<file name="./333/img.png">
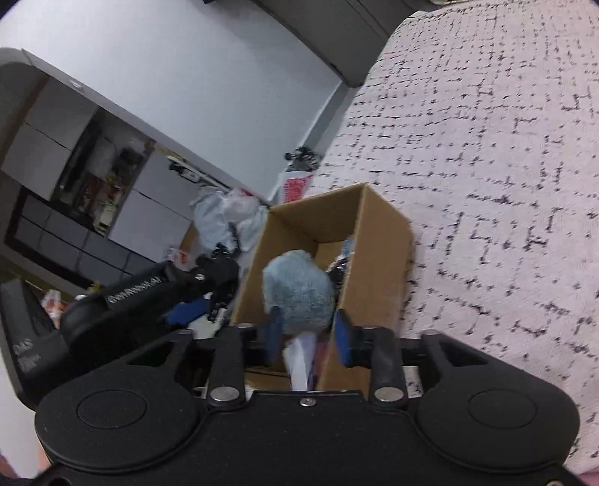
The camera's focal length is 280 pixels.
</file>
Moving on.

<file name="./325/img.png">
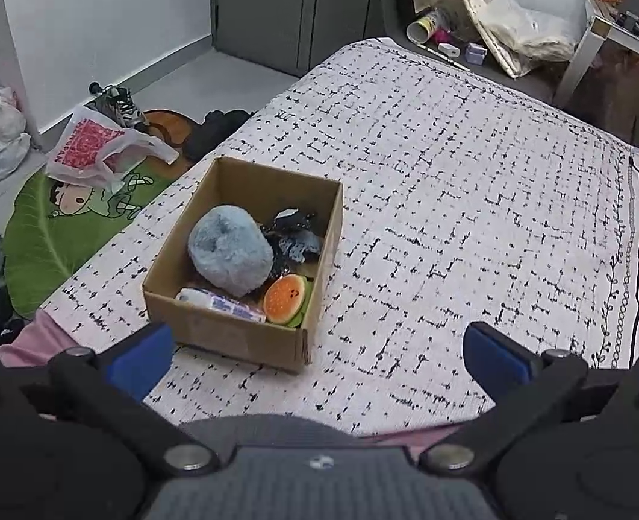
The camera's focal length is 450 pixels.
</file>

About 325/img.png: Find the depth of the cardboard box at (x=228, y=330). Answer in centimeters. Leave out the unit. 38.8
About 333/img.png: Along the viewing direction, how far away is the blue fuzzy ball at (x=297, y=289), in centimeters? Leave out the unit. 26.5
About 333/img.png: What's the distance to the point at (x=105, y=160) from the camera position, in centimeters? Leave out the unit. 209.7
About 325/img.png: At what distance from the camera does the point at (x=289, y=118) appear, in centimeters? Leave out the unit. 70.0
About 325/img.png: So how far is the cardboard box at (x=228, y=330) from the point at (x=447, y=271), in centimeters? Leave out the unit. 27.9
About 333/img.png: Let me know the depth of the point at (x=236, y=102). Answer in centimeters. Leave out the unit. 120.5
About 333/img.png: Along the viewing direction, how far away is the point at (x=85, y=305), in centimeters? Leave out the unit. 10.7
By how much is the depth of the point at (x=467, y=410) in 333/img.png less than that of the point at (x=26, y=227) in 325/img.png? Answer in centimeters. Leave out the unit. 101.4
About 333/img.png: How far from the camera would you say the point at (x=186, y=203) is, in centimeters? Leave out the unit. 228.7
